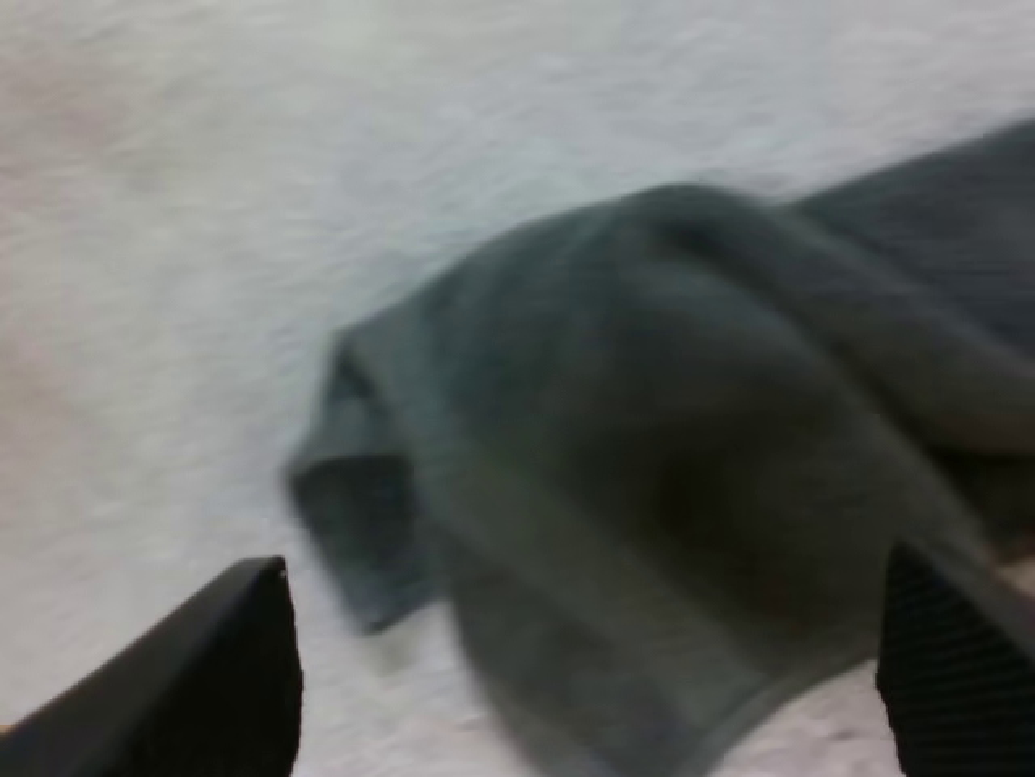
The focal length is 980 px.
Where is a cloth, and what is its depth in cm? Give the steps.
Pixel: (652, 436)
Endpoints: (643, 194), (735, 738)
Apparent size = √((735 - 643)² + (738 - 194)²) = 552 px
Real size ≈ 16.0 cm
Distance from the camera = focal length × real size / apparent size = 980 × 16.0 / 552 = 28.4 cm
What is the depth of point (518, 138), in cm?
31.1
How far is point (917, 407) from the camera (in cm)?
25.2
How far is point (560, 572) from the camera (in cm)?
29.3
